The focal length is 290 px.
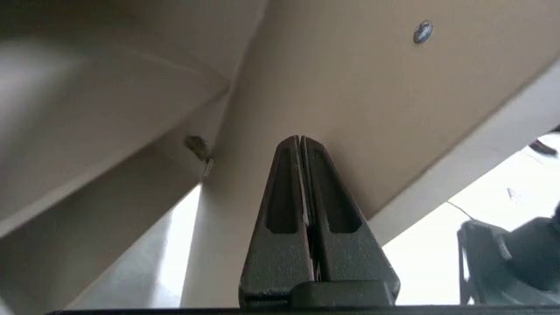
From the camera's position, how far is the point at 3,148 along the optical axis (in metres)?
0.278

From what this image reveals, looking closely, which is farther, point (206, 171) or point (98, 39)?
point (206, 171)

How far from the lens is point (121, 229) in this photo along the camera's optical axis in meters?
0.522

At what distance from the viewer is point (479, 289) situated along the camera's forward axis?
381 mm

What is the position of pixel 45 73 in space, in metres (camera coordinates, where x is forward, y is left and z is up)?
(0.353, 0.293, 0.109)

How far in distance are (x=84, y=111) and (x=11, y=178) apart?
0.111 metres

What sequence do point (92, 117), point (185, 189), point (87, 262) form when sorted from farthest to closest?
point (185, 189) > point (87, 262) > point (92, 117)

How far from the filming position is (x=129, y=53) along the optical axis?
435mm

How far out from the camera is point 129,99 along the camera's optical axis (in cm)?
38.3

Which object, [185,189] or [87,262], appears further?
[185,189]

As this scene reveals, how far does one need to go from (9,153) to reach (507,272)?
605 mm

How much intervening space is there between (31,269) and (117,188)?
7.21 inches

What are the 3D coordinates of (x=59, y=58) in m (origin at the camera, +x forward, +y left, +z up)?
(0.376, 0.294, 0.136)

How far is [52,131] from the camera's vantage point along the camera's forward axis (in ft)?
1.019

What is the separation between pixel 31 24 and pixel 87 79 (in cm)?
12.3

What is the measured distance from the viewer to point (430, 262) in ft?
3.351

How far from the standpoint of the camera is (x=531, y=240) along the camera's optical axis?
0.371 meters

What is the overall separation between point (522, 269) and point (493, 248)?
0.041 metres

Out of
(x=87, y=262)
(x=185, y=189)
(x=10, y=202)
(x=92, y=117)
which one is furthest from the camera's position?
(x=185, y=189)

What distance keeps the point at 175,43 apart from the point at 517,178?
69.00 inches

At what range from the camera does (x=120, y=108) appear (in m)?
0.368

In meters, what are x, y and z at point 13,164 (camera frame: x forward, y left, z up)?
(0.273, 0.257, -0.005)
